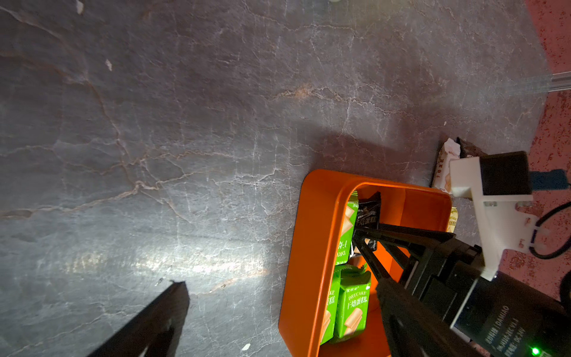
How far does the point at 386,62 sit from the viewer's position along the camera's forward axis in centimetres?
23.8

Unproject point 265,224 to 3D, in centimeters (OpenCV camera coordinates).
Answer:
(-1.8, 4.3, 19.4)

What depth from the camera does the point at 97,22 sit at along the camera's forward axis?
11.9 cm

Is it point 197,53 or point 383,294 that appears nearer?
point 383,294

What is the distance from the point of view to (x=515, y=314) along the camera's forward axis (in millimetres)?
141

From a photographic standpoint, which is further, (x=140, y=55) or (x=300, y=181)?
(x=300, y=181)

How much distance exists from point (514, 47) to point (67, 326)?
0.739m

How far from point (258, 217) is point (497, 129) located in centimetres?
54.5

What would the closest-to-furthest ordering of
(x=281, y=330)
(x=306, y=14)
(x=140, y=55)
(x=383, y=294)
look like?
1. (x=383, y=294)
2. (x=140, y=55)
3. (x=306, y=14)
4. (x=281, y=330)

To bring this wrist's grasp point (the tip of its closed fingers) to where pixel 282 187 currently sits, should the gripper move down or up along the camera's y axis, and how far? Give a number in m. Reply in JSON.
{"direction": "up", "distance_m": 0.041}

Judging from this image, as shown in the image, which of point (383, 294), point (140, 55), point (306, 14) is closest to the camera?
point (383, 294)

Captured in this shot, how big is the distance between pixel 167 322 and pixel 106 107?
0.412ft

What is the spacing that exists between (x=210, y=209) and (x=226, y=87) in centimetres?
9.4

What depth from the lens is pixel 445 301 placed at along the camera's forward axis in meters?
0.156

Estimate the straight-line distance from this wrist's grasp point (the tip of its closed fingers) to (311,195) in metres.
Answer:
0.105

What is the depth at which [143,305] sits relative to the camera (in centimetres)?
15.5

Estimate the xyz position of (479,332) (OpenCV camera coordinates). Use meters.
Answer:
(0.151, 0.112, 0.153)

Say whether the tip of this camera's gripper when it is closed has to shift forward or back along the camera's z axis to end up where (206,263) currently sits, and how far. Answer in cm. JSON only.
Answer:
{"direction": "forward", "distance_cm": 7.8}

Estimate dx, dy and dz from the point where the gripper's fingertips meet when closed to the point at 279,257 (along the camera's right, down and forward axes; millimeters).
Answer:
(-4, 28, 113)

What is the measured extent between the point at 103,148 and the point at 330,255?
177 millimetres

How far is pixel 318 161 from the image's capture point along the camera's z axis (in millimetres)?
214

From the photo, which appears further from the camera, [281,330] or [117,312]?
[281,330]

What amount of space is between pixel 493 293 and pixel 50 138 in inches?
12.44

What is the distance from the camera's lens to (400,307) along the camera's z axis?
0.078m

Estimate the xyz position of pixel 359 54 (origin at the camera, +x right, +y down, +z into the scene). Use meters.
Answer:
(0.082, -0.124, 0.217)

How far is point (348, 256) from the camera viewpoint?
20.8 cm

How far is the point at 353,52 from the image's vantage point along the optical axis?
0.698ft
